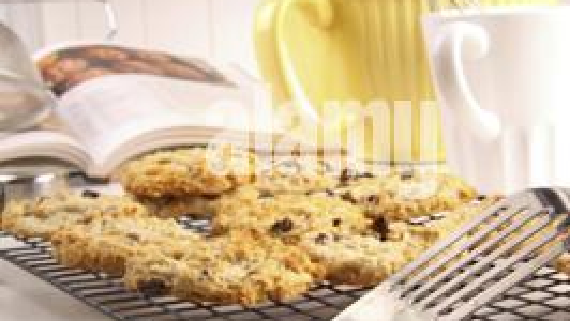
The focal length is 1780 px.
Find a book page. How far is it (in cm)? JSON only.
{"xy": [142, 99], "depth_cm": 119.7}
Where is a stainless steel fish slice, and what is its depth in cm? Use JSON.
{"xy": [401, 296], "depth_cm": 74.1}
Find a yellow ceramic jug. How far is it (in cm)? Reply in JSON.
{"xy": [376, 41], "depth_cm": 112.4}
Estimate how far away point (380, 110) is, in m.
1.131
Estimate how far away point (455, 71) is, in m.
0.976
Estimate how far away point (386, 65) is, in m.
1.123
